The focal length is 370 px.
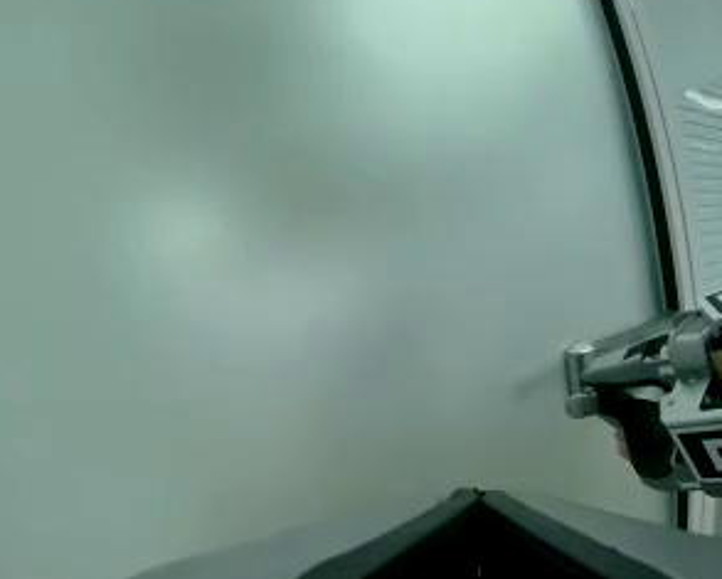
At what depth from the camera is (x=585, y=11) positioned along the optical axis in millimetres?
371

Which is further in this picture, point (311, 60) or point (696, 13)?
point (696, 13)

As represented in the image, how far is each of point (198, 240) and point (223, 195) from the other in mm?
38

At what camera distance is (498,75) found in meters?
0.340

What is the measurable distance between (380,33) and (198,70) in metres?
0.165

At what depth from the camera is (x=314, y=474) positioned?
287 mm

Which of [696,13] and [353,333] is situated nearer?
[353,333]

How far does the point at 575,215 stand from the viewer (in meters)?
0.345

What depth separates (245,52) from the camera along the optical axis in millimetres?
302

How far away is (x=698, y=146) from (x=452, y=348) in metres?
0.487

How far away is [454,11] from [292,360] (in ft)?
1.242

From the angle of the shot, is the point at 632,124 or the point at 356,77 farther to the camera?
the point at 632,124

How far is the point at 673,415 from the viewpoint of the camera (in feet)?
0.515

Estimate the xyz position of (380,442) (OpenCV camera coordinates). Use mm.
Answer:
(13, 127, 297)

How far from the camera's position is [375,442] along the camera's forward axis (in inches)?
11.66

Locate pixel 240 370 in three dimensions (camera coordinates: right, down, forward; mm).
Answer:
(-93, 60, 286)

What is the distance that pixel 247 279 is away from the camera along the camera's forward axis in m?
0.292

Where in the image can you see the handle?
(590, 365)
